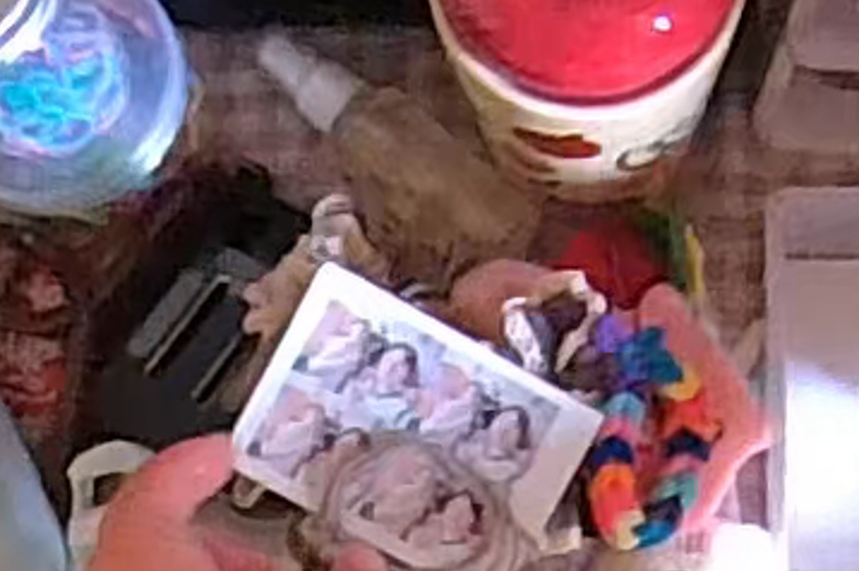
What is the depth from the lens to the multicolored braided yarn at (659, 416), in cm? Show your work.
Edge pixels: (659, 326), (644, 550)
True size across the view ≈ 6.4 cm
Size in pixels = √((659 - 644)² + (550 - 326)²) = 225 px
Focal length ≈ 1420 px
Depth = focal length · true size / size in pixels = 1420 · 6.4 / 225 = 40.4 cm
